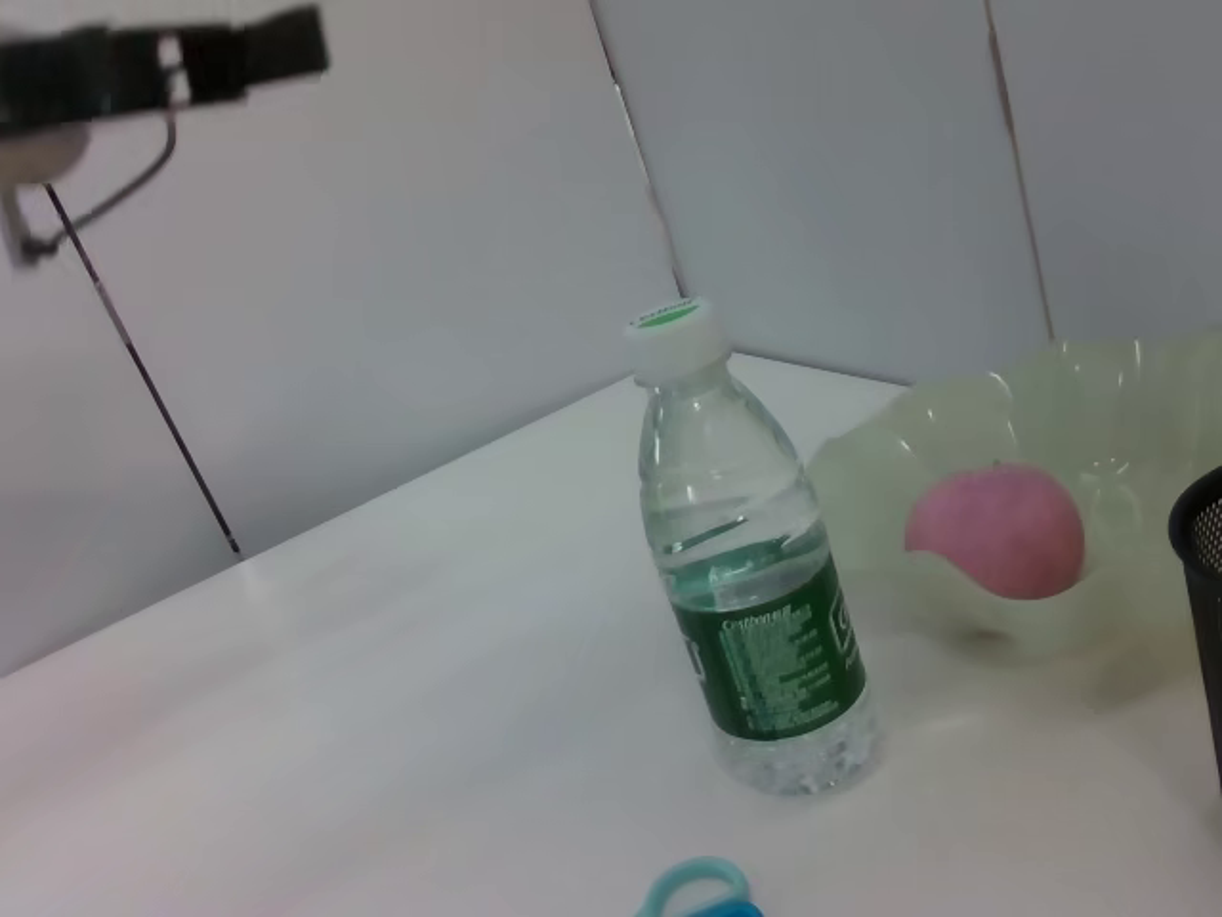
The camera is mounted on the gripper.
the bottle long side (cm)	18.0
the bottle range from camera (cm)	38.1
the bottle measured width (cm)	5.8
